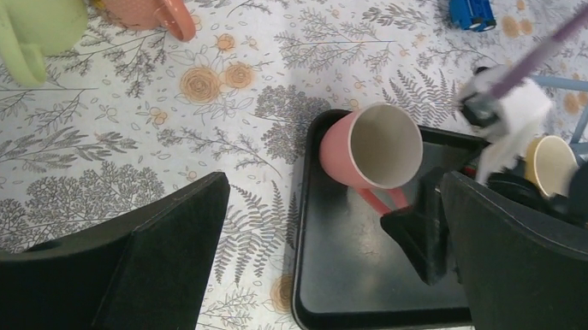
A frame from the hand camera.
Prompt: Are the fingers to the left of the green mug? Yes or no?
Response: No

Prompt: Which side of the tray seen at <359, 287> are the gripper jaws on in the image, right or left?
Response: Left

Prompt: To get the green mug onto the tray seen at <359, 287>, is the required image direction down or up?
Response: Down

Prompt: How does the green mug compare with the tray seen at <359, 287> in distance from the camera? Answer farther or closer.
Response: Closer

